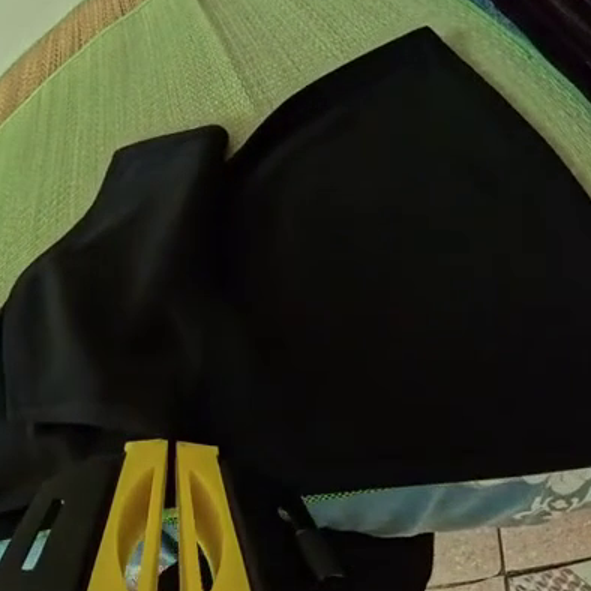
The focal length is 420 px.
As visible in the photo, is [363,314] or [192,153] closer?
[363,314]

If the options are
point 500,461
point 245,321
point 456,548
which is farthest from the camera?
point 456,548

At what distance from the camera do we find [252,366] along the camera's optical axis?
23.6 cm

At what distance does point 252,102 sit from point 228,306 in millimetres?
195

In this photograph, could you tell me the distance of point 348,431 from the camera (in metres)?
0.20

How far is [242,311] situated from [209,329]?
23 millimetres

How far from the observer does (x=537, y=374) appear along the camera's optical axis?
18.8cm

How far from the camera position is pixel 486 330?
205mm

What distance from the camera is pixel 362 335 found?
22.5 cm

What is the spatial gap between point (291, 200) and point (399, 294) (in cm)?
9.7

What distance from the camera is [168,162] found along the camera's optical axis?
340 millimetres

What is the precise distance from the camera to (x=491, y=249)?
8.73 inches

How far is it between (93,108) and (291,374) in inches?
17.66

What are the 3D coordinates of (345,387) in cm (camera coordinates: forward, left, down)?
(21.5, -2.6, 4.5)

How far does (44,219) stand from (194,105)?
0.20m

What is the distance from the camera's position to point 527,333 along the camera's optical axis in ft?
0.65

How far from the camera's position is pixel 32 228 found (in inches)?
16.90

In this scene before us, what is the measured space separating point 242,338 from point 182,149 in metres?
0.18

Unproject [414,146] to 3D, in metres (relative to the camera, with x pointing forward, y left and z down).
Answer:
(0.268, -0.076, -0.095)

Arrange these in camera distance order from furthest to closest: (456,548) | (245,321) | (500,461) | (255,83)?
(456,548), (255,83), (245,321), (500,461)

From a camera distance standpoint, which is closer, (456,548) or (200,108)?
(200,108)

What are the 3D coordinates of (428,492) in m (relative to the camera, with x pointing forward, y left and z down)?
(0.195, -0.071, 0.091)

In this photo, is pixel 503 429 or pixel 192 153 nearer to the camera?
pixel 503 429
